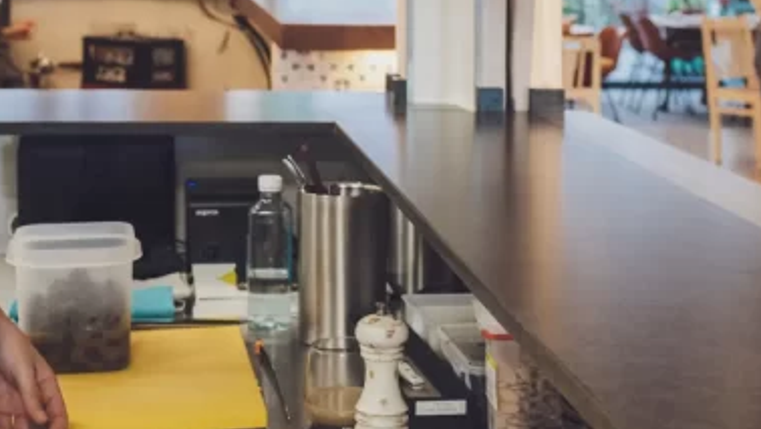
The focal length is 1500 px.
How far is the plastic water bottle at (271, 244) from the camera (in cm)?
264.3
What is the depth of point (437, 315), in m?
2.264
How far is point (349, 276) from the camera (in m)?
2.404
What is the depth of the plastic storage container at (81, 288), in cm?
224.8
